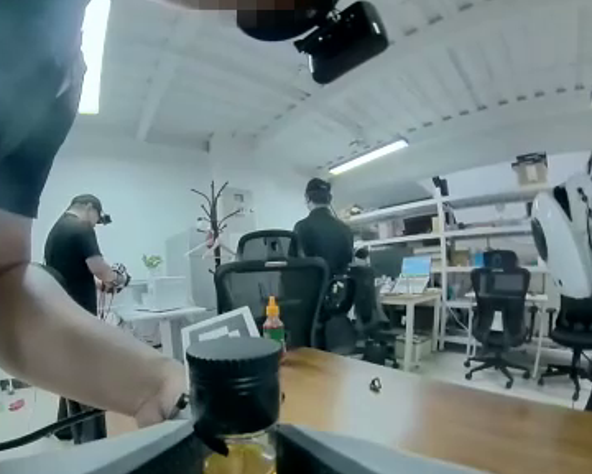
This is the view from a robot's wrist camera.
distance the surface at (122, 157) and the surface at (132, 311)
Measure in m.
Straight-line distance, the surface at (122, 157) to the surface at (132, 311): 1.93 m.
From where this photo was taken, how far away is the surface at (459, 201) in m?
In this image, the depth of the surface at (459, 201) is roughly 3.10 m.
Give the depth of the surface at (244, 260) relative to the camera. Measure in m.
Seen from the camera, the surface at (244, 260) lies at a depth of 1.05 m.
